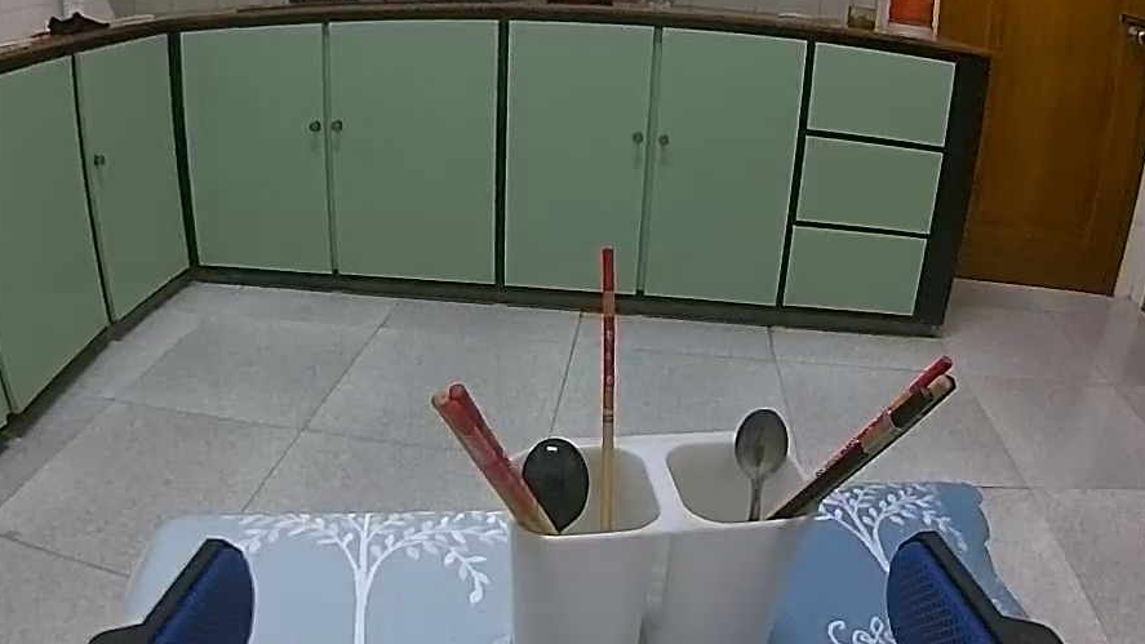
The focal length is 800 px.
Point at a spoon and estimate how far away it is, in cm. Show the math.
Location: (558, 475)
Endpoints: (538, 444), (582, 511)
Size in the image = sqrt((582 - 538)^2 + (511 - 444)^2) = 80 px
Actual size ≈ 4.1 cm
Distance from the camera = focal length * actual size / size in the image = 800 * 4.1 / 80 = 41.0 cm
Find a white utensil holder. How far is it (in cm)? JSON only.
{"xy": [701, 540], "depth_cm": 35.2}
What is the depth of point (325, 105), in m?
1.922
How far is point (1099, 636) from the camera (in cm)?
101.1
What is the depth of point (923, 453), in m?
1.515
